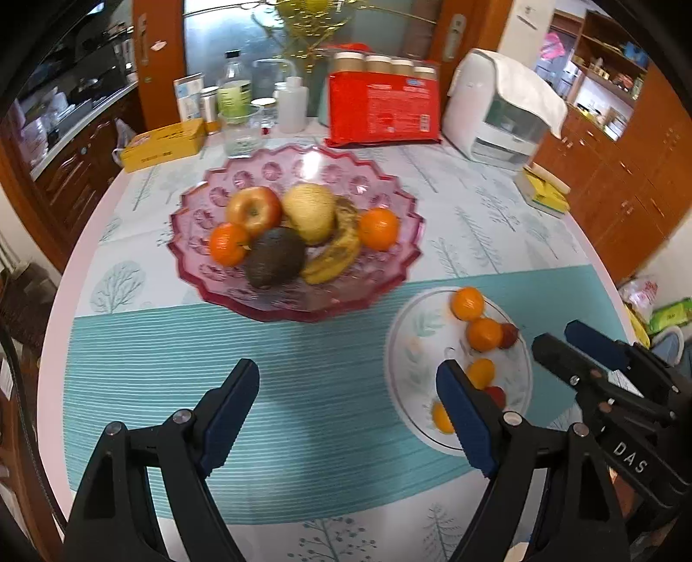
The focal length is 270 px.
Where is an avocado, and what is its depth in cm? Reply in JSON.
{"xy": [275, 257], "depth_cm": 24.0}
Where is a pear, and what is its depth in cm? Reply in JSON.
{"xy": [309, 212], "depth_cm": 26.7}
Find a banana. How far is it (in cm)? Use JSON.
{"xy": [335, 260], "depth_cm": 27.0}
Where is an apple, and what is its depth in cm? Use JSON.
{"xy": [253, 210], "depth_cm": 26.8}
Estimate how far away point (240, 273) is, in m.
0.26
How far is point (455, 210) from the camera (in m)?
0.42
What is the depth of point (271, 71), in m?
0.45
